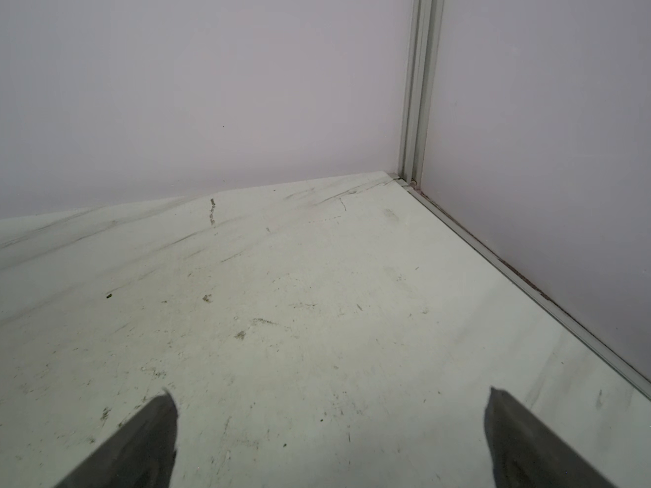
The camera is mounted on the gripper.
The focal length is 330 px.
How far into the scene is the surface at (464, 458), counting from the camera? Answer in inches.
7.9
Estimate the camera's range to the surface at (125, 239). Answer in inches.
15.1
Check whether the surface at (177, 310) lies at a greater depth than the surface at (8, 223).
No.
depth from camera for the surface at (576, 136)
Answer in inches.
12.3
